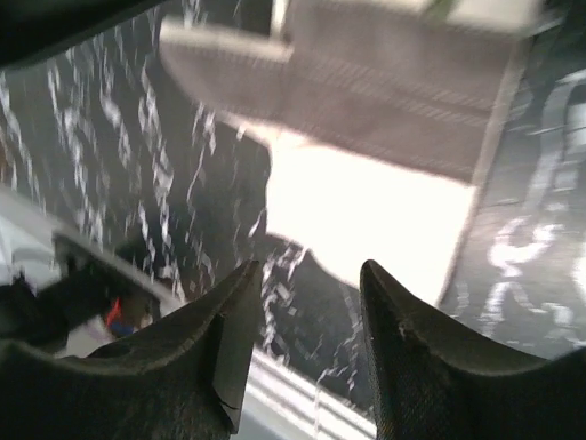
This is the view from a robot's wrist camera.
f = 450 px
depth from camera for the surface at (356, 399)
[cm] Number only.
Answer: 34.7
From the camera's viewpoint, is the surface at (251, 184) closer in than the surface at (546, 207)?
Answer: No
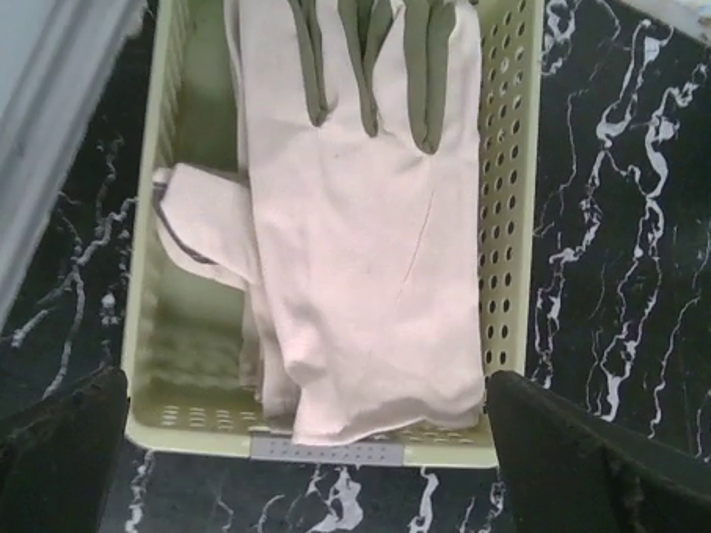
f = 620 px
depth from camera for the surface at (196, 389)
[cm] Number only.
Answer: 36.8
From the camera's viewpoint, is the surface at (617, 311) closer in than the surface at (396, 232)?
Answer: No
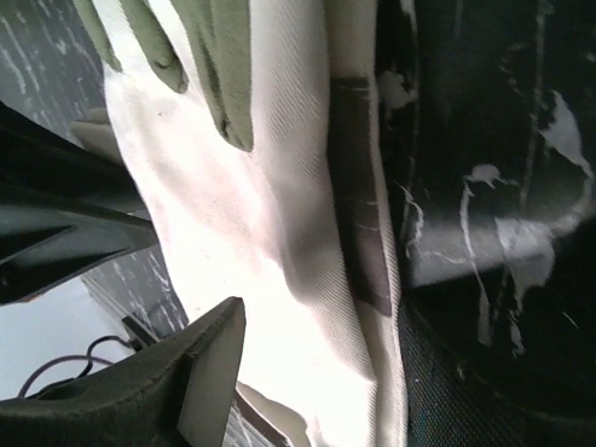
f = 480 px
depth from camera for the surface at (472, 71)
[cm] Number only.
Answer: 9.4
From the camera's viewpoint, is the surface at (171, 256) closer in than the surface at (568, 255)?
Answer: No
